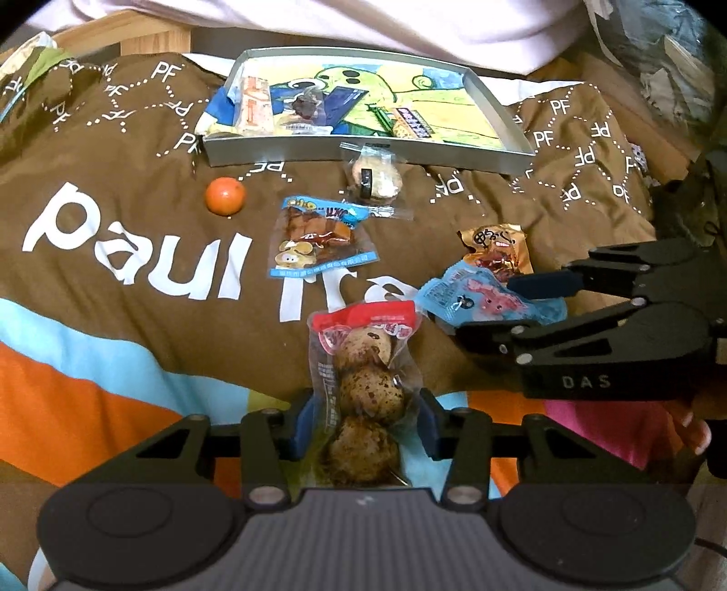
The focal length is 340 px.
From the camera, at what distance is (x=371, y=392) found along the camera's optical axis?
14.2cm

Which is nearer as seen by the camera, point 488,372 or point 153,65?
point 488,372

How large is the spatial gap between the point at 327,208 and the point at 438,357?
0.488 ft

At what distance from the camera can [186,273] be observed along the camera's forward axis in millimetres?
192

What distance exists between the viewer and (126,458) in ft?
0.20

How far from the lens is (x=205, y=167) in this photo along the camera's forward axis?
281 millimetres

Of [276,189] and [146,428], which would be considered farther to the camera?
[276,189]

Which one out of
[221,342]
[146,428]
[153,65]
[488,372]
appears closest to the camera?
[146,428]

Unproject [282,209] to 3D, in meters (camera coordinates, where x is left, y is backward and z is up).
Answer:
(0.069, -0.263, 0.087)

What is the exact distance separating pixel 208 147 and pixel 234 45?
27.5 cm

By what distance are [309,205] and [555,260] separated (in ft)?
0.68

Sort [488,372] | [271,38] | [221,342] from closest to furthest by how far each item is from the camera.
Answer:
1. [221,342]
2. [488,372]
3. [271,38]

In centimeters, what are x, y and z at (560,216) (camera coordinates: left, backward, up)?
(-22.3, -32.9, 11.4)

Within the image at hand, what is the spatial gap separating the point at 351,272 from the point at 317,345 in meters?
0.08

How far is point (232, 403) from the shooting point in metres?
0.14

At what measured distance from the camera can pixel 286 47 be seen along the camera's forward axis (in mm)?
369

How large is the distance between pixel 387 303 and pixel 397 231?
0.11 m

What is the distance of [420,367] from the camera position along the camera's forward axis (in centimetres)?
17.6

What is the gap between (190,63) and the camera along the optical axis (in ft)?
1.00

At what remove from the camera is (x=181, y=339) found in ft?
0.53

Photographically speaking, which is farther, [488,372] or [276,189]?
[276,189]

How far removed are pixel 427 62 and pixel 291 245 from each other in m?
0.41

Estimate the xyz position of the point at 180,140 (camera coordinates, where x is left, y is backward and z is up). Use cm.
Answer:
(18.6, -26.7, 17.6)
